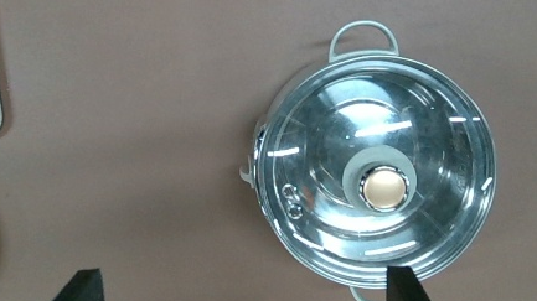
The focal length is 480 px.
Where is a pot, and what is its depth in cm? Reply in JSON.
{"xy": [375, 185], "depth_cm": 43.4}
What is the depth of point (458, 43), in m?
0.599
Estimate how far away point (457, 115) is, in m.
0.500
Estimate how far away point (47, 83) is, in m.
0.629
